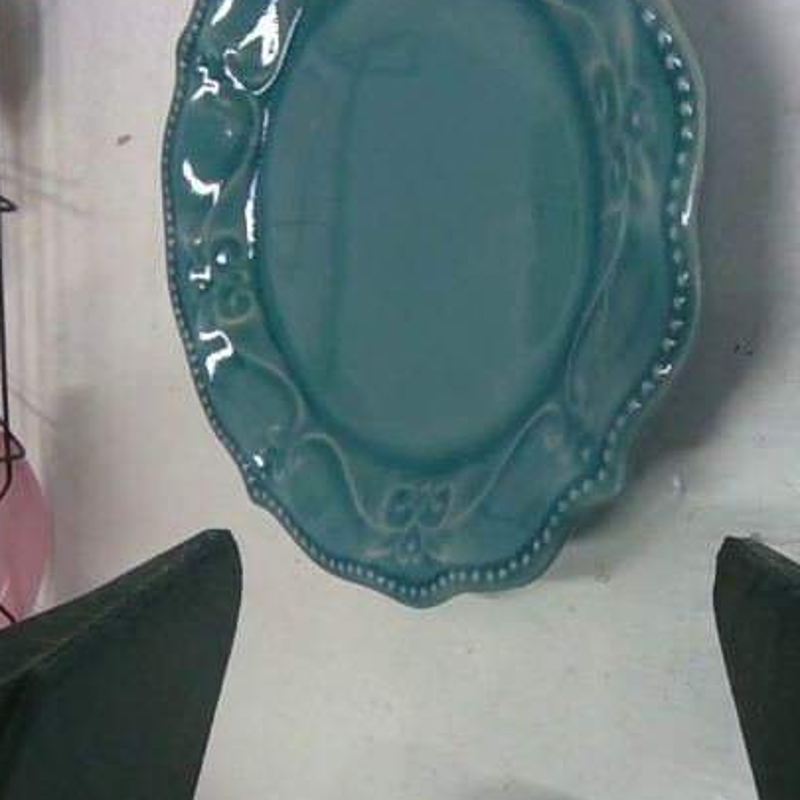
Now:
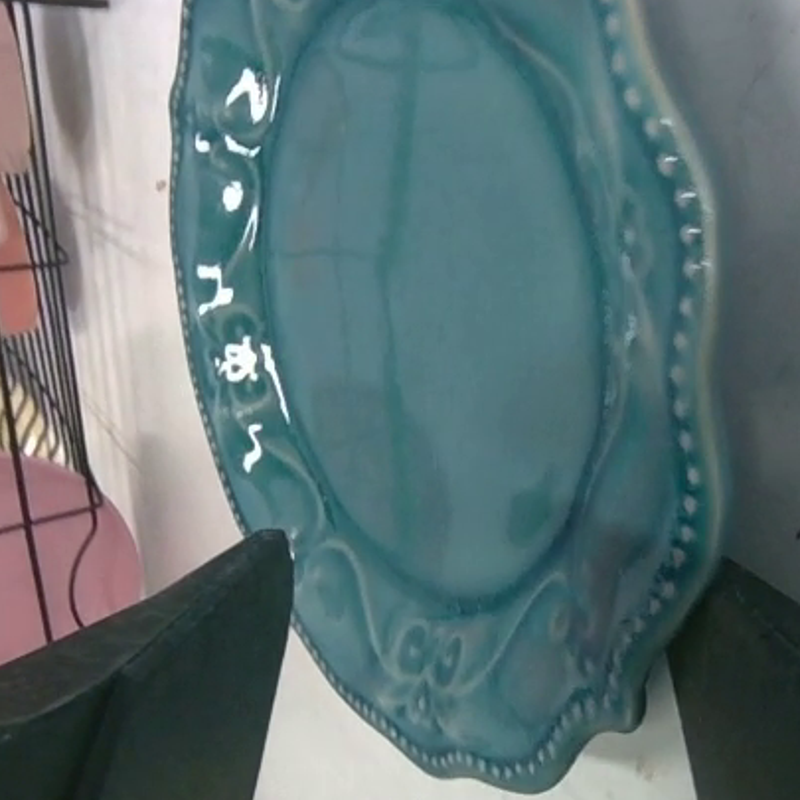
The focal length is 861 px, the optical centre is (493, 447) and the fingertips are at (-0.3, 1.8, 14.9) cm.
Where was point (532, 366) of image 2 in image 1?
[532, 244]
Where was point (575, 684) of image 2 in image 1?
[572, 474]
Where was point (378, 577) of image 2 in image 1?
[361, 458]
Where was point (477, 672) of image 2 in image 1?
[469, 504]
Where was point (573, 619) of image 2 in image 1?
[569, 426]
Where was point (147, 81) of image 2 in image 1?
[117, 43]
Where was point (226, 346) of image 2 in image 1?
[211, 266]
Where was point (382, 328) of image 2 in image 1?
[381, 236]
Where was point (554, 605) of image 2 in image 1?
[546, 427]
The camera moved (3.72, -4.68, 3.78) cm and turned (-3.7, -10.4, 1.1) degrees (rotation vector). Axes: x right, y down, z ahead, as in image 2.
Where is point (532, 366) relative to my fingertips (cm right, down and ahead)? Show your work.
Same point in image 1: (532, 244)
Lens distortion: small
With the camera's turn undone = (532, 244) rotated by (3.7, 10.4, -1.1) degrees = (689, 176)
Disparity in y = 176 - 366 = -190 px
Pixels from centre = 176 - 447 = -271 px
Depth = (focal length × move down - pixels from centre × move ahead) / disparity = (861 × (-4.68) - (-271) × 3.78) / (-190) = (-4029.48 - (-1024.38)) / (-190) = -3005.1 / (-190) = 15.8 cm
Right of the camera = (x - centre x) × depth / focal length = (532 - 493) × 15.8 / 861 = 0.7 cm
Down from the camera = (y - centre y) × depth / focal length = (366 - 447) × 15.8 / 861 = -1.5 cm
Offset = (right, down, depth) - fingertips = (0.7, -1.5, 15.8) - (-0.3, 1.8, 14.9) = (1.0, -3.3, 0.9) cm
Between the fingers? no
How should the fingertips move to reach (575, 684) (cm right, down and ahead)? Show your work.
Same point in image 1: (572, 474)
Lens distortion: small
With the camera's turn undone = (572, 474) rotated by (3.7, 10.4, -1.1) degrees = (734, 415)
Disparity in y = 415 - 684 = -269 px
Pixels from centre = 415 - 447 = -32 px
Depth = (focal length × move down - pixels from centre × move ahead) / disparity = (861 × (-4.68) - (-32) × 3.78) / (-269) = (-4029.48 - (-120.96)) / (-269) = -3908.52 / (-269) = 14.5 cm
Right of the camera = (x - centre x) × depth / focal length = (575 - 493) × 14.5 / 861 = 1.4 cm
Down from the camera = (y - centre y) × depth / focal length = (684 - 447) × 14.5 / 861 = 4.0 cm
Offset = (right, down, depth) - fingertips = (1.4, 4.0, 14.5) - (-0.3, 1.8, 14.9) = (1.7, 2.2, -0.4) cm
Between the fingers? maybe
